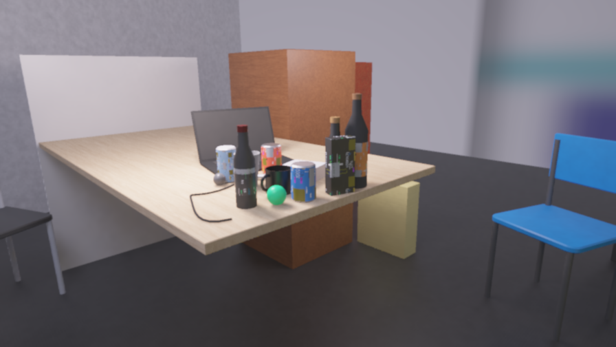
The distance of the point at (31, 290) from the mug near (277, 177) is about 1.9 m.
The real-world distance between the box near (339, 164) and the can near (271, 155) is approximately 0.3 m.
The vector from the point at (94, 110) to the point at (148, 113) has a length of 0.3 m.
